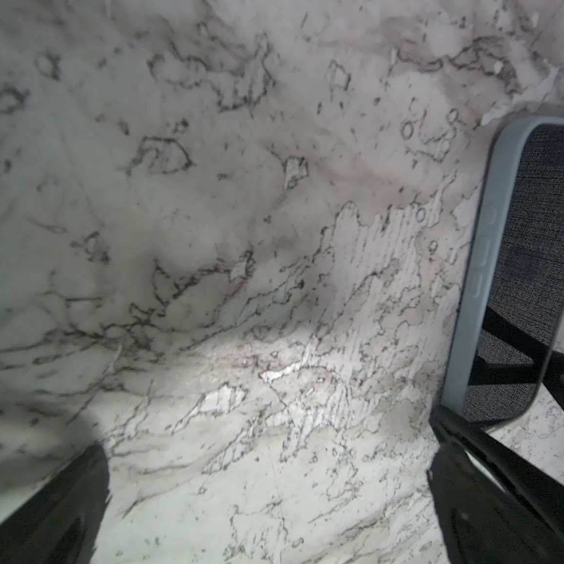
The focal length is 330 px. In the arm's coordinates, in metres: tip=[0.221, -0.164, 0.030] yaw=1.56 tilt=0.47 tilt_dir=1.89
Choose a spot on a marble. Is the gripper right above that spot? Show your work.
Marble: pixel (131, 194)
Spot straight below the gripper: (231, 408)
Error right in the image ≈ -0.025 m
Error up in the image ≈ 0.070 m
Image right, in the arm's axes = (cos(yaw), sin(yaw)) = (cos(1.56), sin(1.56)) = (0.011, 1.000)
Image up, in the arm's axes = (-sin(yaw), cos(yaw)) = (-1.000, 0.011)
Move = error right × image right + error up × image up = -0.025 × (0.011, 1.000) + 0.070 × (-1.000, 0.011) = (-0.070, -0.024) m
Goal = tip + move = (0.221, -0.164) + (-0.070, -0.024) = (0.151, -0.188) m
Distance to move = √((-0.070)² + (-0.024)²) = 0.074 m
Lined up (within 0.02 m)? 0.074 ≥ 0.02, so no
